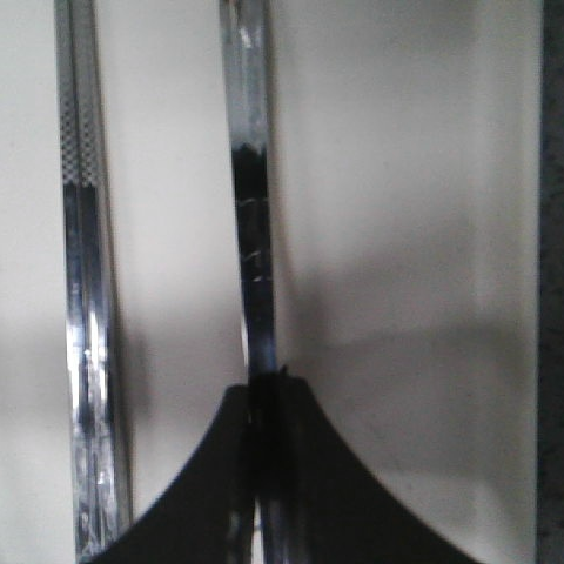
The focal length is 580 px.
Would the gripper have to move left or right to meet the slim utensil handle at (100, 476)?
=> Looks like left.
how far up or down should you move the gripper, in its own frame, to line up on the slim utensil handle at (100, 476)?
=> You'd move 2.2 centimeters down.
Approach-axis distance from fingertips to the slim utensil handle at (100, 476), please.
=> About 1.2 centimeters.
